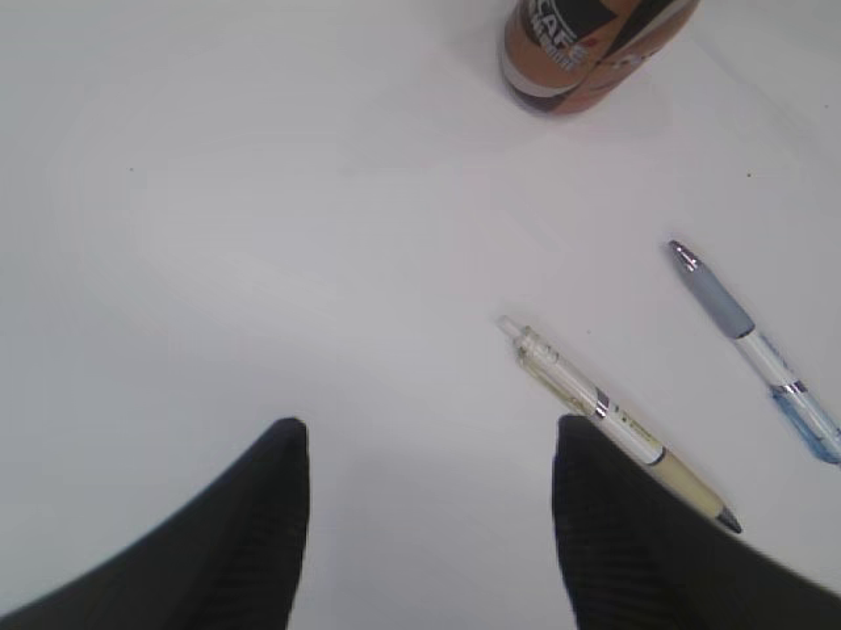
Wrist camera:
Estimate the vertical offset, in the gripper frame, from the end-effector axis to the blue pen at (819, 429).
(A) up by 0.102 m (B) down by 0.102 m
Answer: B
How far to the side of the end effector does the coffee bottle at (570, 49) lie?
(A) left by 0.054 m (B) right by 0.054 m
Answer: B
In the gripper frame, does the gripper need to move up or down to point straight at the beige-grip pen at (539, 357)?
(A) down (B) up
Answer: A
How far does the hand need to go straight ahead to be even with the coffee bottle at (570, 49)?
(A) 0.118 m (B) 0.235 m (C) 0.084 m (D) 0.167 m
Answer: D
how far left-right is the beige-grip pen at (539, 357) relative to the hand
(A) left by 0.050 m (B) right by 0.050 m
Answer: B
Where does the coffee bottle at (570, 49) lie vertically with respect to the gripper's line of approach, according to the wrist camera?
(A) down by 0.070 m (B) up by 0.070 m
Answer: B
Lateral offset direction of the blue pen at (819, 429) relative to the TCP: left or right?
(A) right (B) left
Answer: A
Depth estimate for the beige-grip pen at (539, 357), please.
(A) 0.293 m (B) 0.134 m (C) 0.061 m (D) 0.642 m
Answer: A
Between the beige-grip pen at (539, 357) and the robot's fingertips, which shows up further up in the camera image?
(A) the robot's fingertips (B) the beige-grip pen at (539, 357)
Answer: B
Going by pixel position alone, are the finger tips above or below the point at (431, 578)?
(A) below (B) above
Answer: B
